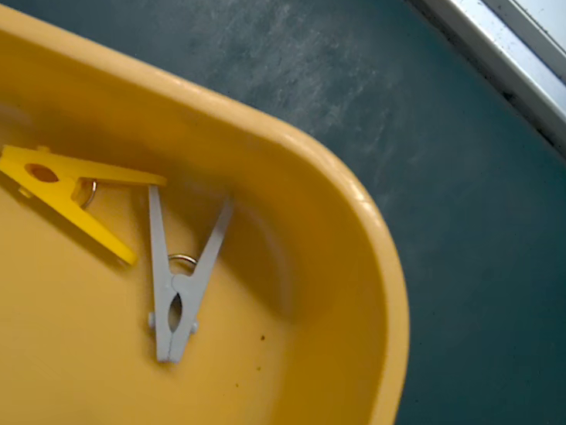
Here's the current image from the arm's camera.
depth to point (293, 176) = 0.159 meters
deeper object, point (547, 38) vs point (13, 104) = point (547, 38)
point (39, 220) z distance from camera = 0.171 meters
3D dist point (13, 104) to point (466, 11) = 0.181 meters
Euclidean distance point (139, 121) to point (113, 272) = 0.053 meters
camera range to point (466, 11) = 0.223 meters
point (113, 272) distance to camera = 0.178 meters
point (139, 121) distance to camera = 0.158 meters
